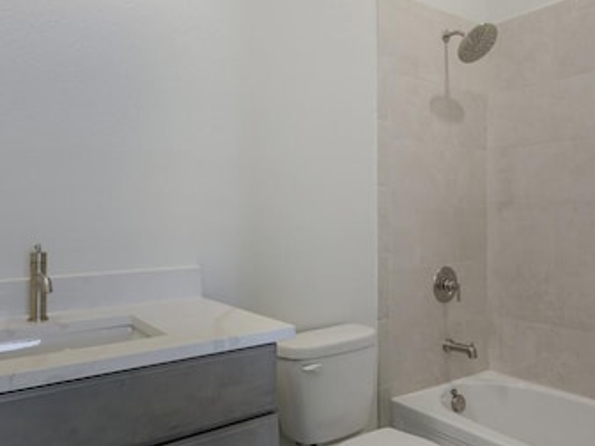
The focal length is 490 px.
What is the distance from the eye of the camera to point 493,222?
2.43 metres

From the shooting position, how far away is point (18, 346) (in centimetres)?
119

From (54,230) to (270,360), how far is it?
71cm

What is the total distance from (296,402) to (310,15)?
4.56ft

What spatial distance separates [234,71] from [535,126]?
57.5 inches

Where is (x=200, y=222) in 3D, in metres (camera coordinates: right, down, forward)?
(-0.32, 0.00, 1.59)

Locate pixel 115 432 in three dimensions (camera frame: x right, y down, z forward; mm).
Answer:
(-346, 399, 931)

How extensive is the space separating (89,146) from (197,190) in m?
0.35

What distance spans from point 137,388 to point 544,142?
80.9 inches

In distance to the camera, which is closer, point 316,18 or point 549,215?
point 316,18

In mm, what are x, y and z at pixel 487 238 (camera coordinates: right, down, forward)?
(954, 74, 2443)

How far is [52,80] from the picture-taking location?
1332mm

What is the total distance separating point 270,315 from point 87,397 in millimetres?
895

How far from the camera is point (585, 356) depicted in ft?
6.90

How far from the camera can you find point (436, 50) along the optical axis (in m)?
2.22

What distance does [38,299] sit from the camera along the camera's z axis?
4.13 feet

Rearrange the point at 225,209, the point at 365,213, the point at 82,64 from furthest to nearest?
the point at 365,213
the point at 225,209
the point at 82,64

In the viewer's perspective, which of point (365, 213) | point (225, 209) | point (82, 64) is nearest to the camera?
point (82, 64)

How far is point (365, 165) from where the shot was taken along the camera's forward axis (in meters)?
1.99

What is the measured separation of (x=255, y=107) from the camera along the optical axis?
1702 millimetres

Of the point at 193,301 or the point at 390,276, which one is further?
the point at 390,276

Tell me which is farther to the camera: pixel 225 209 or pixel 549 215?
pixel 549 215

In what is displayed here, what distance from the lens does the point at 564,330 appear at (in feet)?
7.13
